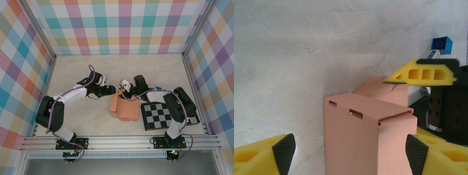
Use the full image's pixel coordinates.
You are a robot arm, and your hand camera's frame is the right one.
In the wrist-mounted camera's frame, is an up or a down shift needed to point at the box at [358, 142]? Use a full sentence.
=> In the camera picture, the jaws need to travel toward the box at [358, 142] by going down.
distance from camera to the box at [358, 142]? Use a full sentence.
=> The box at [358, 142] appears at a camera distance of 12 cm.
